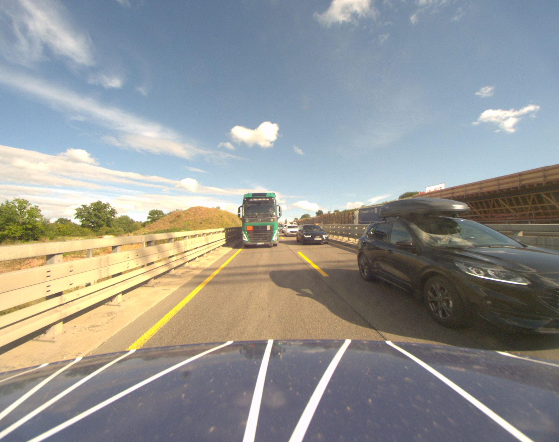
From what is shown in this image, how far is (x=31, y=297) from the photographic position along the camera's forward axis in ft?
8.46

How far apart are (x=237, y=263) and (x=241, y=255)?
103 inches

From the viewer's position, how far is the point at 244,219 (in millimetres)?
14861

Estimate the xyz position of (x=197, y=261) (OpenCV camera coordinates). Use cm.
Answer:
(-353, 175, 974)

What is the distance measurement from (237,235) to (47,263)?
1880 centimetres

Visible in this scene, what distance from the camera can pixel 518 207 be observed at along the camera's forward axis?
24.8 metres

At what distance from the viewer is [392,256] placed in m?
4.37

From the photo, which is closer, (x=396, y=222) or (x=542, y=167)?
(x=396, y=222)

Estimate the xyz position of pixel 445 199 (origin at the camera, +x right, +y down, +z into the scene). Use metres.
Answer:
(20.65, -2.71, 29.40)

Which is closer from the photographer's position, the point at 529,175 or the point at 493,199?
the point at 529,175

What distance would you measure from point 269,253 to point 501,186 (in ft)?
79.6

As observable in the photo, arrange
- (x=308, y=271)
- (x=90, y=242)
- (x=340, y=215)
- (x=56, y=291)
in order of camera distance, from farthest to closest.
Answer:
(x=340, y=215)
(x=90, y=242)
(x=308, y=271)
(x=56, y=291)

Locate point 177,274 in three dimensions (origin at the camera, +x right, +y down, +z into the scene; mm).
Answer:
(-3503, 1816, 7690)

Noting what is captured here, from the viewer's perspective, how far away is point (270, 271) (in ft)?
27.3

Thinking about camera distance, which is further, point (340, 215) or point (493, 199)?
point (340, 215)

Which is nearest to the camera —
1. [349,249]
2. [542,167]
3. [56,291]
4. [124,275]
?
[56,291]

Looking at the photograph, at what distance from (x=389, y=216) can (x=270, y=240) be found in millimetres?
10439

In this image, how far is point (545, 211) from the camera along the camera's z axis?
20236mm

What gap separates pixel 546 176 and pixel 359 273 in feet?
77.2

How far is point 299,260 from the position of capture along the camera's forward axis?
10.4 m

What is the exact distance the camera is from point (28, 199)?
75.8 metres

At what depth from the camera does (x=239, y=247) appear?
54.8 ft

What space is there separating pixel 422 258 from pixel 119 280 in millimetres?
5471
